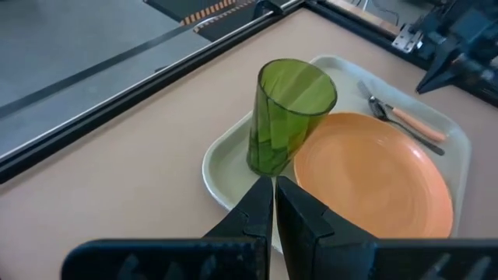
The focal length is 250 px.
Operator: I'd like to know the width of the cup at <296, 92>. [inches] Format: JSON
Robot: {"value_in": 3.1}
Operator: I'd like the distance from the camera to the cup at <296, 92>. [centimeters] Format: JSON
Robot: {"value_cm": 34.1}
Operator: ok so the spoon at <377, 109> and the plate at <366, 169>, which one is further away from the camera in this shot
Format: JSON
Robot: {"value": "spoon"}
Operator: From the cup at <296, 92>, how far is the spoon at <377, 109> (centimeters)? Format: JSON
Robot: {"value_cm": 32.8}
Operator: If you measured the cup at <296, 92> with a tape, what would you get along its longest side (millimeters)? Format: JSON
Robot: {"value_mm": 141}
